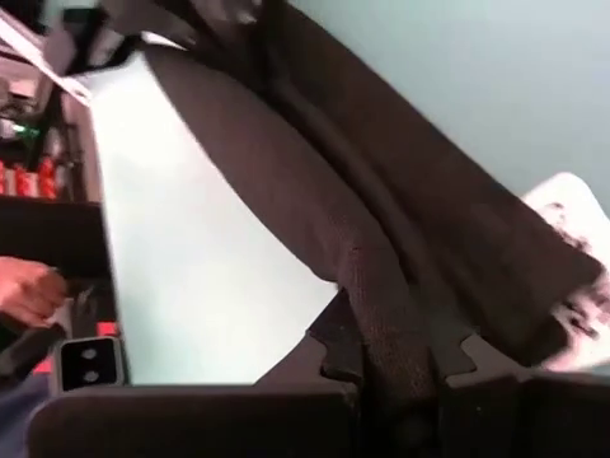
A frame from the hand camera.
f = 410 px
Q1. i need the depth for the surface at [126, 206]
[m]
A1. about 0.381 m

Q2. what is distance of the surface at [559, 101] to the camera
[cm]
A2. about 12.3 cm

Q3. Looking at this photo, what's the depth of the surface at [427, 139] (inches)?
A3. about 5.7 in

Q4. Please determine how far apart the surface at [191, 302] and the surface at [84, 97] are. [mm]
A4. about 329 mm

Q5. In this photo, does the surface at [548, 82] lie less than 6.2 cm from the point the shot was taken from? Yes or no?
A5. no

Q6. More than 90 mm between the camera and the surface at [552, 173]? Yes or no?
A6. yes

